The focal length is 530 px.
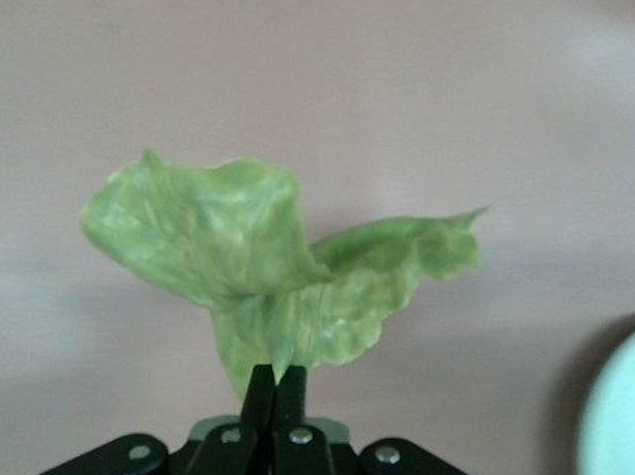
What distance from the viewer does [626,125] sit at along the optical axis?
373 mm

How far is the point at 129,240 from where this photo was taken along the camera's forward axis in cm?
16.6

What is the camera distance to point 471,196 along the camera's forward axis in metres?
0.352

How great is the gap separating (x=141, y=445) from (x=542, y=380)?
30.0 centimetres

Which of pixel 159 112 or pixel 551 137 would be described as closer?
pixel 159 112

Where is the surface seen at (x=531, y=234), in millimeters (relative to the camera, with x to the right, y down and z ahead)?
(144, -2, 355)

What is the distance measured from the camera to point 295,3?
34.8 cm

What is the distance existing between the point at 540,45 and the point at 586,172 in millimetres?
97

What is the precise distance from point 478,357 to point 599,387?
0.081m

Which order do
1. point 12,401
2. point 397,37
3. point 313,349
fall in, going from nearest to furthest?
point 313,349
point 12,401
point 397,37

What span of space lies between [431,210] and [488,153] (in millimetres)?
58

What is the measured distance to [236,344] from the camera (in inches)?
6.75

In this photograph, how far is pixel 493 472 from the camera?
337 mm

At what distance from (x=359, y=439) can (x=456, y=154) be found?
19.4 cm

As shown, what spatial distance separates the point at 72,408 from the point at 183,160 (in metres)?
0.160

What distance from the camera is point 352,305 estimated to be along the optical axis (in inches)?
6.60

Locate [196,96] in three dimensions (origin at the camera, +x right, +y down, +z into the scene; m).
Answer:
(-0.077, -0.090, 0.332)

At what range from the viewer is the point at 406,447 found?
116 millimetres

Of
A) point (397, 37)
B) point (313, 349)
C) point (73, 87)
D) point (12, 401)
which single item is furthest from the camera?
point (397, 37)

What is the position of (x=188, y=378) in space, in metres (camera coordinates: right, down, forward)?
(-0.077, 0.084, 0.316)

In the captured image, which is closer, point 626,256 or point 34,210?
point 34,210

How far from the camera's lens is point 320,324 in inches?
6.52

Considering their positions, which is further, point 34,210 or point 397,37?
point 397,37
